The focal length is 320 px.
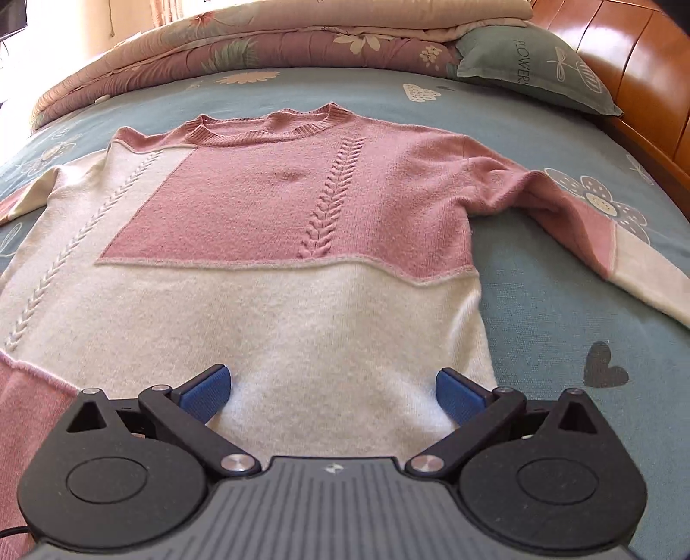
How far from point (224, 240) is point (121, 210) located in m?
0.139

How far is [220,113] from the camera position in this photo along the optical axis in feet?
1.379

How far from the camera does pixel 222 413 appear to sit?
0.440 ft

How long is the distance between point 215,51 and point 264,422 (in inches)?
37.41

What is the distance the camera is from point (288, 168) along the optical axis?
0.271 m

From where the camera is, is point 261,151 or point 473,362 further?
point 261,151

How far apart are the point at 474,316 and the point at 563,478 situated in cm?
12.3

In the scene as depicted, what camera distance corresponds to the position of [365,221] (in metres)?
0.208

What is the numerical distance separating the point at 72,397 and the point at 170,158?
0.286m

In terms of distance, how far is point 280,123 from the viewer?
1.154ft

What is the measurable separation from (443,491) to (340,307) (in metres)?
0.123

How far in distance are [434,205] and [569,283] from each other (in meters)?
0.118

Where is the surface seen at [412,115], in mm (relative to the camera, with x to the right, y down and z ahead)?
(108, -254, 389)

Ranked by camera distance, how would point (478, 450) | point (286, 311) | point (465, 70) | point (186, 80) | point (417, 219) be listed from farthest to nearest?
point (186, 80)
point (465, 70)
point (417, 219)
point (286, 311)
point (478, 450)

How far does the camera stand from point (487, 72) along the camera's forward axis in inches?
20.08

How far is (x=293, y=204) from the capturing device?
232mm

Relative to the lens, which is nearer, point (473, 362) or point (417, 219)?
point (473, 362)

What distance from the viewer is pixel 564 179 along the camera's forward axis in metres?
0.304

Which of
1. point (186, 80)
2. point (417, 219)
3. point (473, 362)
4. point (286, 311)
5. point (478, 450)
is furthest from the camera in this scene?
point (186, 80)

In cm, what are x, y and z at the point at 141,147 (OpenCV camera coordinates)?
(-26.5, -20.4, 34.9)

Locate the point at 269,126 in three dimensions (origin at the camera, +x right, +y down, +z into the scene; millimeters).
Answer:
(-79, -206, 344)

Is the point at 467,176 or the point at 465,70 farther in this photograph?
the point at 465,70

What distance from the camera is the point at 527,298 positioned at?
18.0 cm
